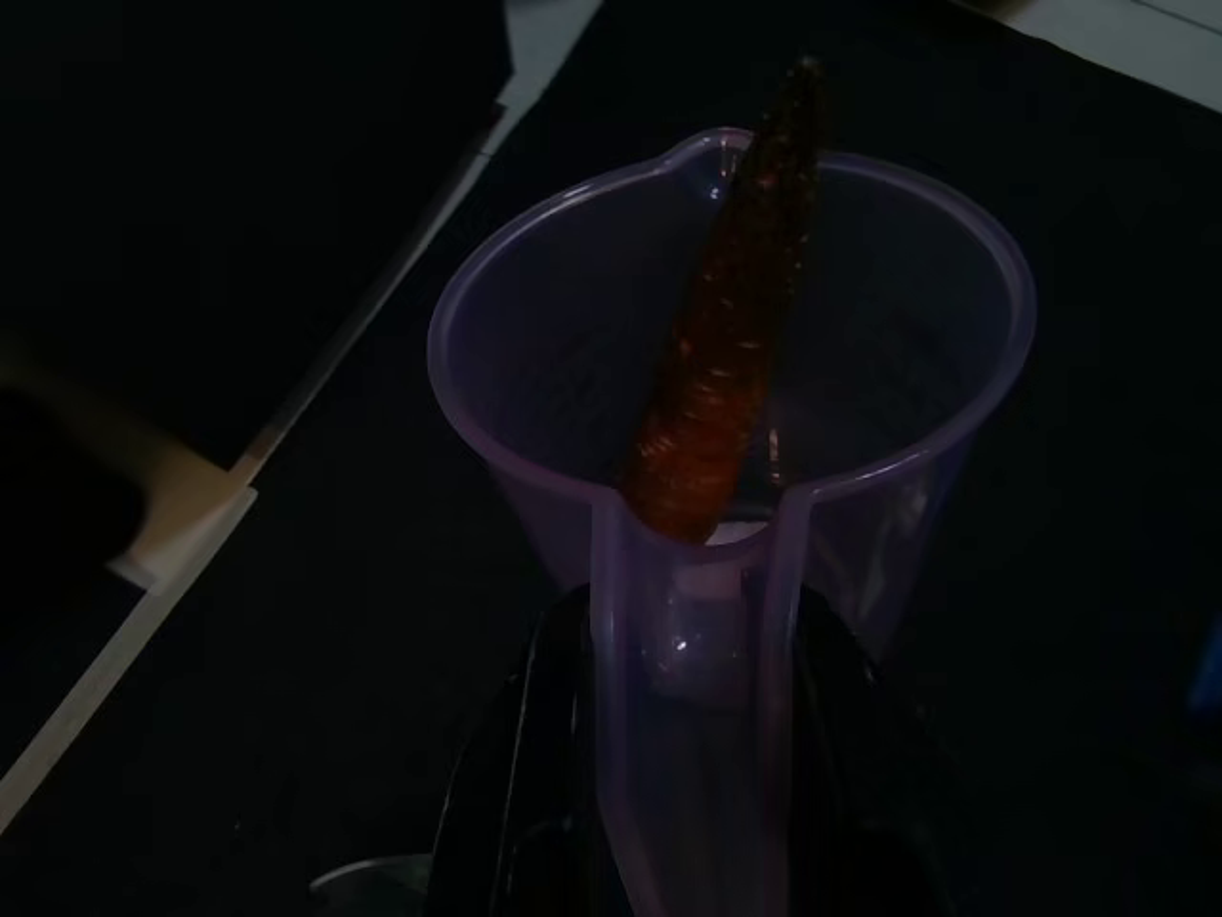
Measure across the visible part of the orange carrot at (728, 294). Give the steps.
True size ≈ 1.5 cm
Opposite edges: (690, 282), (786, 314)
Size in pixels = √((786 - 690)² + (314 - 282)²) = 101 px
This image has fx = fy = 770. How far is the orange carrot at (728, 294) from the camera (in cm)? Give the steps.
Distance = focal length × true size / size in pixels = 770 × 1.5 / 101 = 11.4 cm
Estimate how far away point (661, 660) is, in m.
0.09
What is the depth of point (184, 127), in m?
0.44
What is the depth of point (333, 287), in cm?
65.0
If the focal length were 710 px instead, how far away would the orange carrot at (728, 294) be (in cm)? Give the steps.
Distance = focal length × true size / size in pixels = 710 × 1.5 / 101 = 10.5 cm
